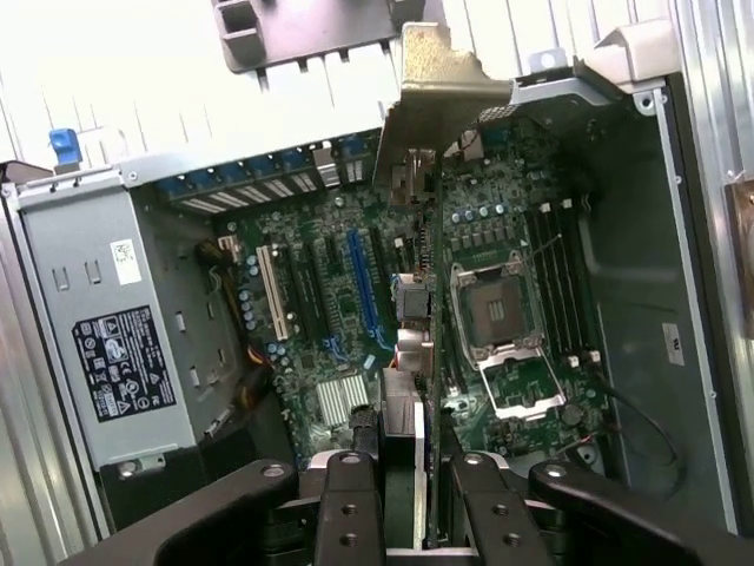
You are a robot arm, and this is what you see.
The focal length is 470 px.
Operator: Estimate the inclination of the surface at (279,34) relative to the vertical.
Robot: 87°
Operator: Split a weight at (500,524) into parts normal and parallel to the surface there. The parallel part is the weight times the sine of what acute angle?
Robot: 87°
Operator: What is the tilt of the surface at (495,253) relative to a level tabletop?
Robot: 1°
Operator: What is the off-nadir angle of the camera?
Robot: 3°
